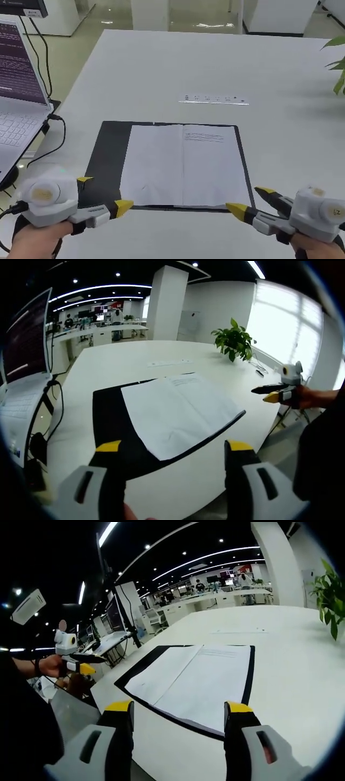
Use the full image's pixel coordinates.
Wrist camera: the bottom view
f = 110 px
[INFO] the folder seen at column 135, row 673 depth value: 45.5 cm
[INFO] pixel column 257, row 596 vs pixel column 235, row 596 farther: Pixel column 257, row 596
[INFO] depth of pixel column 142, row 589: 483.3 cm
[INFO] pixel column 233, row 705 observed depth: 7.7 cm
